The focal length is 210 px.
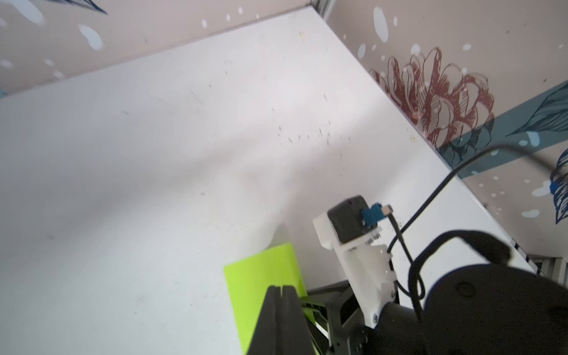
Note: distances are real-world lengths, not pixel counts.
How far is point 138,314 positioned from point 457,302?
26.5 centimetres

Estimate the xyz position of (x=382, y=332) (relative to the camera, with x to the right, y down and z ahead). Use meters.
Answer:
(0.074, 0.109, 0.158)

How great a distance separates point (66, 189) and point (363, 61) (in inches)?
23.31

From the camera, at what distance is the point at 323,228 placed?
0.621 feet

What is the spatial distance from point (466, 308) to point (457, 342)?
14mm

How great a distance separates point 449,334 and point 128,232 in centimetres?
28.2

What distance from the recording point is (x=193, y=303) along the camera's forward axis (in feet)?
0.748

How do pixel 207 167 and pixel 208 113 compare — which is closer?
pixel 207 167

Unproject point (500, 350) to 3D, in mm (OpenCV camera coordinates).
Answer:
(81, 61, 79)

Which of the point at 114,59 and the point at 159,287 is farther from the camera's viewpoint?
the point at 114,59

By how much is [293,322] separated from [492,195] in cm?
59.5

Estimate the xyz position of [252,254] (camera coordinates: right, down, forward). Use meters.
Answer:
(-0.039, 0.090, 0.261)

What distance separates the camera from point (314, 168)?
0.328 meters

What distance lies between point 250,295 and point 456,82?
502 millimetres

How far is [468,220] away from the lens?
0.384 m

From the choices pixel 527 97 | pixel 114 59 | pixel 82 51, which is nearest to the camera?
pixel 82 51

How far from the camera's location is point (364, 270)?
17.3cm

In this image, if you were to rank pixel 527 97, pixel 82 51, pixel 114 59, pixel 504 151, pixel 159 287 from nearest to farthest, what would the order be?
1. pixel 159 287
2. pixel 82 51
3. pixel 114 59
4. pixel 527 97
5. pixel 504 151

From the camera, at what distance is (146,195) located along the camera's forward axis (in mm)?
250

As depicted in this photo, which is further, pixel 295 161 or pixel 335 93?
pixel 335 93

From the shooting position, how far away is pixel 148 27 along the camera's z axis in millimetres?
317

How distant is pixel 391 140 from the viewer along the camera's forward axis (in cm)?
39.8

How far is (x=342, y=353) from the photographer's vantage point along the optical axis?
148mm
